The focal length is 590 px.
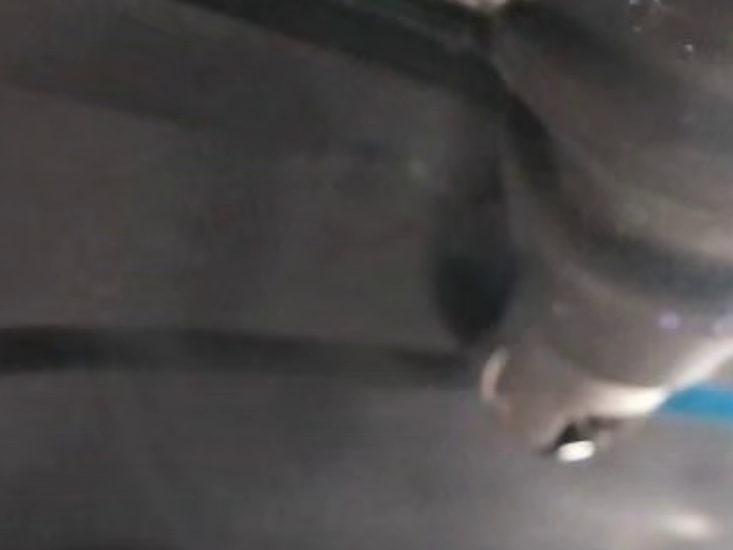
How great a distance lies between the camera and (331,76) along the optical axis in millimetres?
118

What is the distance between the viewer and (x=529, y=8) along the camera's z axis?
77 mm

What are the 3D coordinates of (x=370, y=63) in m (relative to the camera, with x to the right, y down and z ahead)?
(0.001, -0.041, 0.117)

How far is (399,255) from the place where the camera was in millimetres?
131

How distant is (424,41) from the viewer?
0.117m

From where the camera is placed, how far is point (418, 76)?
120mm

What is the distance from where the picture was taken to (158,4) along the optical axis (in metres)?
0.111

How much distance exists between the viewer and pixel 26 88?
114mm

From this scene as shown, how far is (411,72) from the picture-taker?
4.68 inches

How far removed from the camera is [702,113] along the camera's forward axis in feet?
0.229
